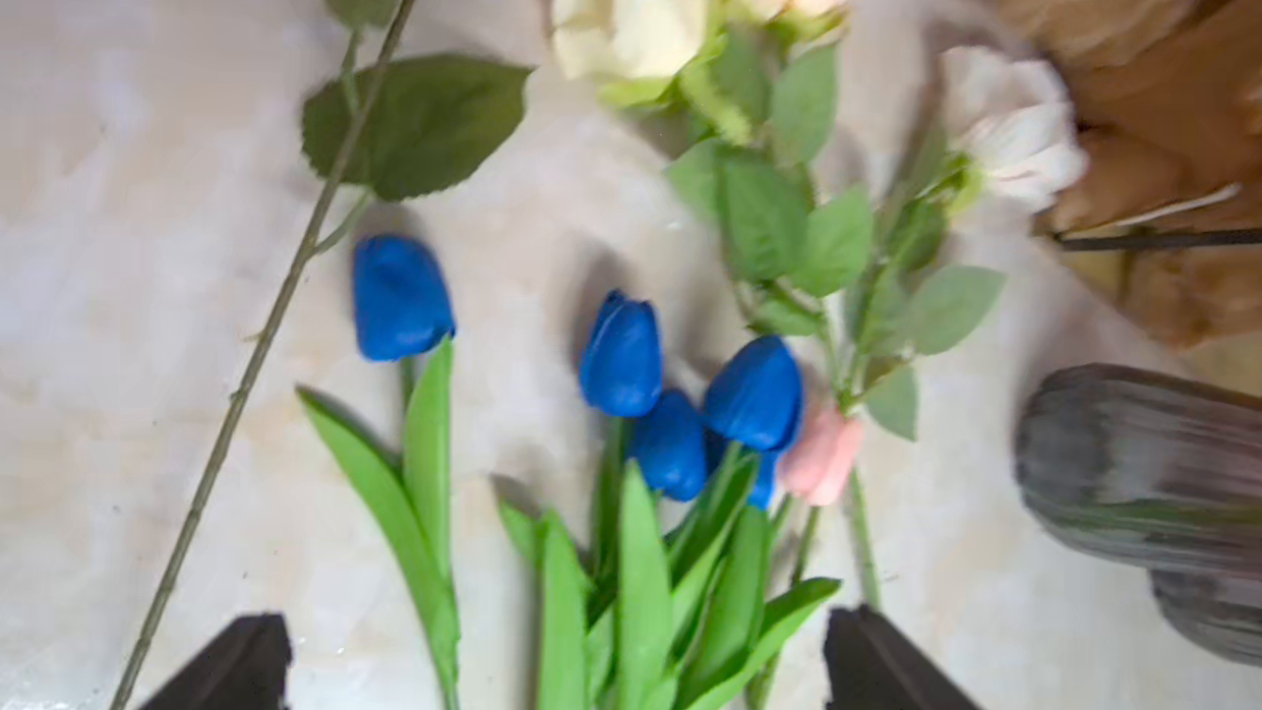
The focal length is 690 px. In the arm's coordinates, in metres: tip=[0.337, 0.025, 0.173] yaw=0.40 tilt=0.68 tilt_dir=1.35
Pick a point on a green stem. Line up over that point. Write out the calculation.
Green stem: pixel (254, 364)
Where the gripper would land: (359, 444)
Offset right in the image ≈ -0.034 m
Offset up in the image ≈ 0.027 m
Image right, in the arm's axes = (cos(yaw), sin(yaw)) = (cos(0.40), sin(0.40)) = (0.921, 0.389)
Image up, in the arm's axes = (-sin(yaw), cos(yaw)) = (-0.389, 0.921)
Move = offset right × image right + offset up × image up = -0.034 × (0.921, 0.389) + 0.027 × (-0.389, 0.921) = (-0.042, 0.012) m
New position = tip + move = (0.337, 0.025) + (-0.042, 0.012) = (0.295, 0.037) m
Length of the move = √((-0.042)² + 0.012²) = 0.044 m
Lined up to begin with (within 0.02 m)? 0.044 ≥ 0.02, so no
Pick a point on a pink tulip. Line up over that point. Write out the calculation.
Pink tulip: pixel (818, 466)
Where the gripper would land: (359, 444)
Offset right in the image ≈ 0.191 m
Offset up in the image ≈ -0.019 m
Image right, in the arm's axes = (cos(yaw), sin(yaw)) = (cos(0.40), sin(0.40)) = (0.921, 0.389)
Image up, in the arm's axes = (-sin(yaw), cos(yaw)) = (-0.389, 0.921)
Move = offset right × image right + offset up × image up = 0.191 × (0.921, 0.389) + (-0.019) × (-0.389, 0.921) = (0.183, 0.057) m
New position = tip + move = (0.337, 0.025) + (0.183, 0.057) = (0.520, 0.082) m
Length of the move = √(0.183² + 0.057²) = 0.192 m
Lined up to begin with (within 0.02 m)? 0.192 ≥ 0.02, so no
